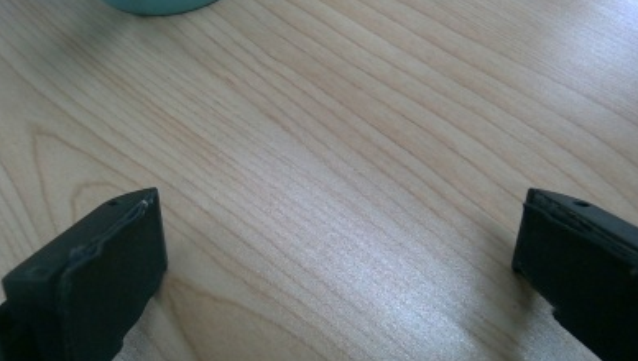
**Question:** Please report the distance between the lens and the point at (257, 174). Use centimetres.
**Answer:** approx. 10.8cm

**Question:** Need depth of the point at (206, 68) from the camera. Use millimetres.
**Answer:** approx. 127mm

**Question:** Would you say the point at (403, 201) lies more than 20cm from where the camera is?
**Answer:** no

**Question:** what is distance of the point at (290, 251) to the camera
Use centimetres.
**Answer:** approx. 9.8cm

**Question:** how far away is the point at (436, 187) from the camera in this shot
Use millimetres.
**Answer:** approx. 108mm

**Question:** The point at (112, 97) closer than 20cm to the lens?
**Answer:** yes

